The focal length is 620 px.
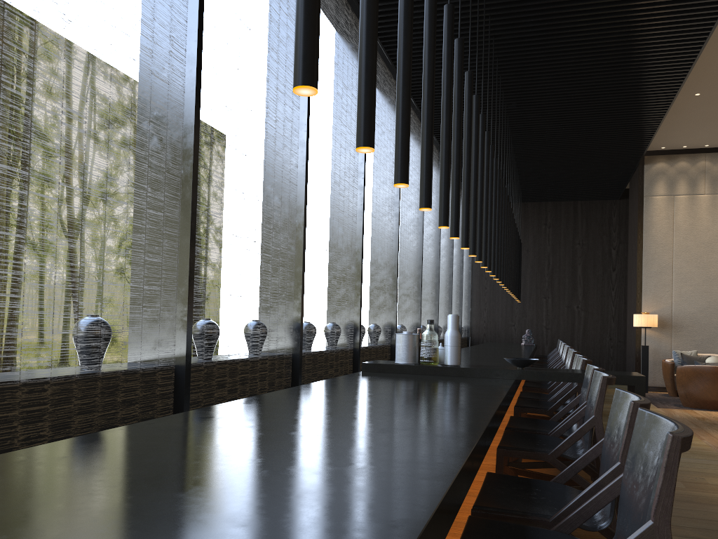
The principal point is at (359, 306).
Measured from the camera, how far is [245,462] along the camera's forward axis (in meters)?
1.42

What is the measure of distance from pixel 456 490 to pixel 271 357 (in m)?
2.96

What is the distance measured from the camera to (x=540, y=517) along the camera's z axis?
1.84 m

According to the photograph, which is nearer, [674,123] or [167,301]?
[167,301]

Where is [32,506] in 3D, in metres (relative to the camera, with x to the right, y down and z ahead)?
(-0.55, 0.34, 1.05)

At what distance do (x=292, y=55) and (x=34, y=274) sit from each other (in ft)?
9.38

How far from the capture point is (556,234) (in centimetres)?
1413

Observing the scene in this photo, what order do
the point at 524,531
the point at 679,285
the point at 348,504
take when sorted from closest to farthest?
the point at 348,504 < the point at 524,531 < the point at 679,285

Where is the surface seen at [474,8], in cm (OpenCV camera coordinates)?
(106, -273, 570)

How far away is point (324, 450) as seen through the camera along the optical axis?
1579mm

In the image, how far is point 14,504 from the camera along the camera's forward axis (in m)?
1.06

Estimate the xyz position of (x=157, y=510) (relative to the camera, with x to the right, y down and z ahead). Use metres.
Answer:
(-0.34, 0.35, 1.05)

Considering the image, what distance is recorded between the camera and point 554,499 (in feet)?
6.90

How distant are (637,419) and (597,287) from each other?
42.8ft

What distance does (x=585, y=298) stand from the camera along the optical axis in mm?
13890

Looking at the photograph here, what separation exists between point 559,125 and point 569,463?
6676mm

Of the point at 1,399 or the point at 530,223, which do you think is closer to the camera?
the point at 1,399

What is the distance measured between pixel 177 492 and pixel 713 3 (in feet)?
20.8

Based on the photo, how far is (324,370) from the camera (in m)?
5.23

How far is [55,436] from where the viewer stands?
93.0 inches

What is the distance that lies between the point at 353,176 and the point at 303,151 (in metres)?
1.37

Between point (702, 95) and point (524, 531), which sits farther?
point (702, 95)

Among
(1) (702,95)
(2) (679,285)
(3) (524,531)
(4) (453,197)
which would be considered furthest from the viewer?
(2) (679,285)
